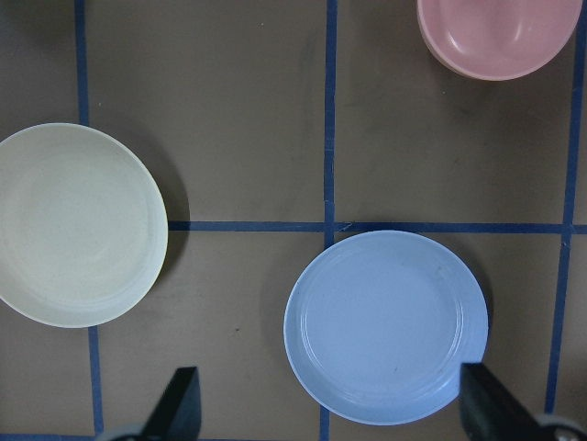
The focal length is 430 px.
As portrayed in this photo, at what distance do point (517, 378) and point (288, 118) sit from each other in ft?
1.184

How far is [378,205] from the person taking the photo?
0.430 metres

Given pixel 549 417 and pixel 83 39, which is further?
pixel 549 417

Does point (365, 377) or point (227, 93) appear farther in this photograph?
point (365, 377)

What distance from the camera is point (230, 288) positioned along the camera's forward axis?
1.460 ft

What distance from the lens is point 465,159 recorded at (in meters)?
0.421

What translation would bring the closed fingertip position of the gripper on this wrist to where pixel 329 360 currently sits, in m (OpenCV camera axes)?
(0.024, 0.089, 0.287)

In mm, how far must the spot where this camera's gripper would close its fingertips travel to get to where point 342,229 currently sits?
281

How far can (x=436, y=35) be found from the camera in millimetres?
382

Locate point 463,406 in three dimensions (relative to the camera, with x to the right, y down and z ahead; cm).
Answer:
(5.7, 6.3, 14.4)

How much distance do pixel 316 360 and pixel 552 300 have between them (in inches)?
9.84

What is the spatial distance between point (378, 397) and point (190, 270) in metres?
0.237

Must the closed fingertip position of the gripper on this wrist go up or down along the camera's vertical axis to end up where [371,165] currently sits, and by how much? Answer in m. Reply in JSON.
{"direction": "up", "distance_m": 0.112}

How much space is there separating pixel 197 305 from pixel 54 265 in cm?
15.2

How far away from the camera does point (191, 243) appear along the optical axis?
0.440m

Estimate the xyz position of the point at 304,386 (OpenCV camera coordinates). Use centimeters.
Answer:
(0.9, 16.7, 43.1)

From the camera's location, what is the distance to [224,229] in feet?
1.432

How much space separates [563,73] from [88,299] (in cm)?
52.3

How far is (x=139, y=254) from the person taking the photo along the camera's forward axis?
0.434 meters

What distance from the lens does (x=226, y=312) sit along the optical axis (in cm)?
44.8

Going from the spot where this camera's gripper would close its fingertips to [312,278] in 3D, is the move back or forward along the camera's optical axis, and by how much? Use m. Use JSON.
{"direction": "forward", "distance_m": 0.269}

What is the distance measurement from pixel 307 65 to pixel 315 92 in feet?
0.087

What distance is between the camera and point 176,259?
1.451 ft

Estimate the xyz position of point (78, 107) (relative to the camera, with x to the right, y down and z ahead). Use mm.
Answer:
(-217, -113, 426)

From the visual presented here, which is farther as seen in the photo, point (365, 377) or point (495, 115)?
point (365, 377)
